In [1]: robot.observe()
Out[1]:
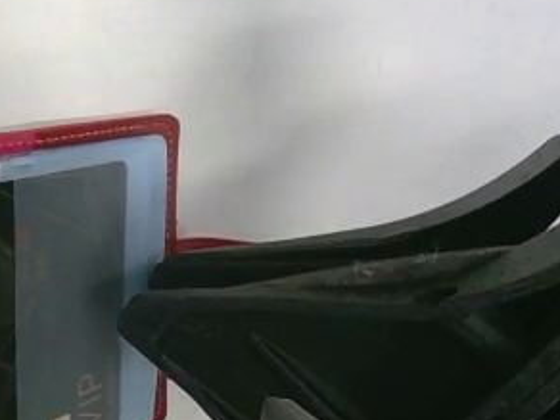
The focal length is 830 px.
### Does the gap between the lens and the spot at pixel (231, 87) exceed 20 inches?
Nope.

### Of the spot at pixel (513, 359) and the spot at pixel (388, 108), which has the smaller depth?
The spot at pixel (513, 359).

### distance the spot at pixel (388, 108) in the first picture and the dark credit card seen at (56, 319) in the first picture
~8.7 inches.

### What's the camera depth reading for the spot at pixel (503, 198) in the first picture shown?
~9.3 inches.

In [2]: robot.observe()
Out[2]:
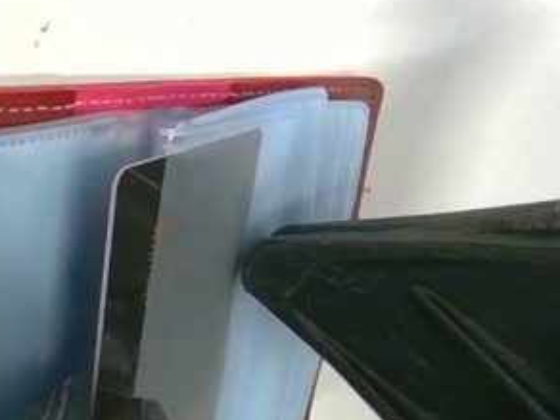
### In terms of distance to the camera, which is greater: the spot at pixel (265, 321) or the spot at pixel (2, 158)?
The spot at pixel (265, 321).

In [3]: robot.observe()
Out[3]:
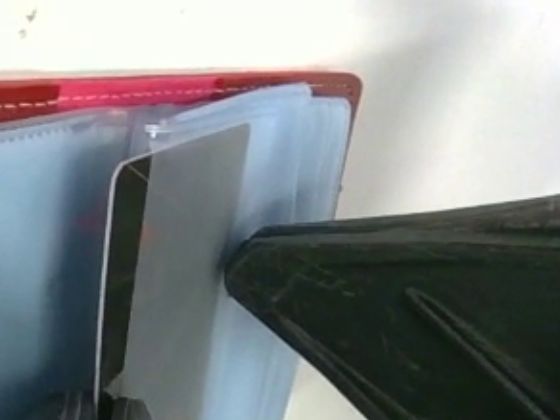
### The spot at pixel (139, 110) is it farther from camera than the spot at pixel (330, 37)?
Nope.

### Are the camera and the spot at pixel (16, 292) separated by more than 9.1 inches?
Nope.

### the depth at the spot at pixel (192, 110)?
~6.2 inches.

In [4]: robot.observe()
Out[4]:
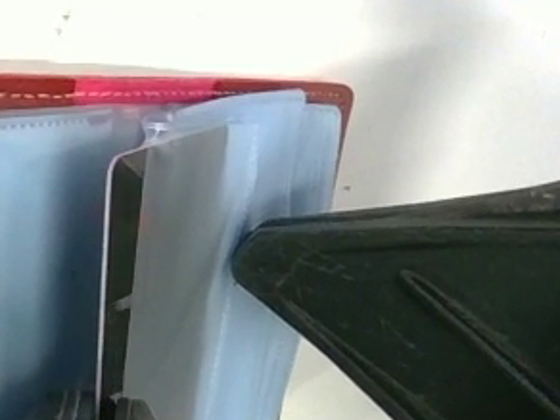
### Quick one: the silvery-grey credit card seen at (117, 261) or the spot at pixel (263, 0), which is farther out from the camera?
The spot at pixel (263, 0).

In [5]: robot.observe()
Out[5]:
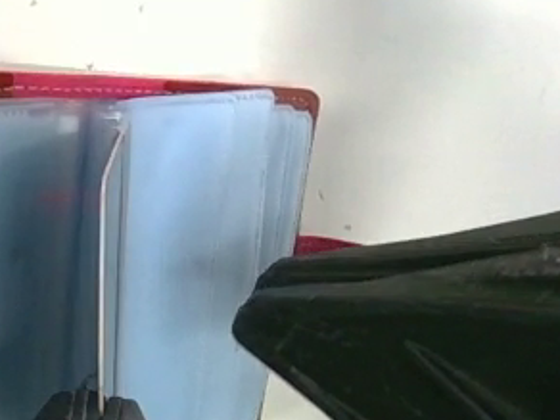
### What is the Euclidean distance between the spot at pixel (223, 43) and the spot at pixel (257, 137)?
~0.9 inches.

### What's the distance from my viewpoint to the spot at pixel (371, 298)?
~6.6 inches.

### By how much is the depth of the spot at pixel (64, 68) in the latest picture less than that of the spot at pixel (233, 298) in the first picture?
1.8 inches.

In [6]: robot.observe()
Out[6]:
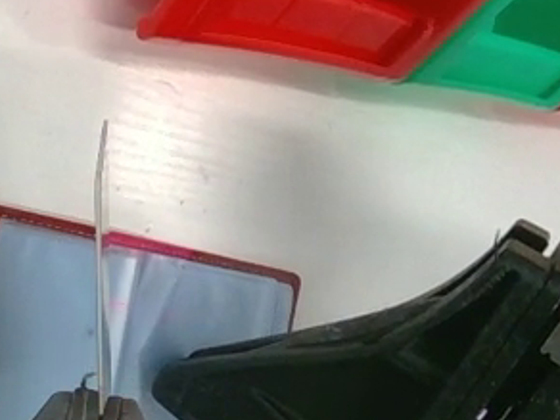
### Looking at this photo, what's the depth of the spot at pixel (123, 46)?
~10.5 inches.

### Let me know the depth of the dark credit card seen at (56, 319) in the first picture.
~8.5 inches.

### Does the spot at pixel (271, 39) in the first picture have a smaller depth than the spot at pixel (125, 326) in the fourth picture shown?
Nope.

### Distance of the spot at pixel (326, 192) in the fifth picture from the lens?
~10.1 inches.

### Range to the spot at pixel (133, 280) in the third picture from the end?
~6.0 inches.

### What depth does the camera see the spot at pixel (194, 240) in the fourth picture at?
~6.8 inches.

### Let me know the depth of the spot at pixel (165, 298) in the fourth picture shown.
~6.6 inches.

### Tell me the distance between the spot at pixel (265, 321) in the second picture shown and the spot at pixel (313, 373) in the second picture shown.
~1.7 inches.

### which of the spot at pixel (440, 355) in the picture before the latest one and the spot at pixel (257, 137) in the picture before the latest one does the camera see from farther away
The spot at pixel (257, 137) in the picture before the latest one.

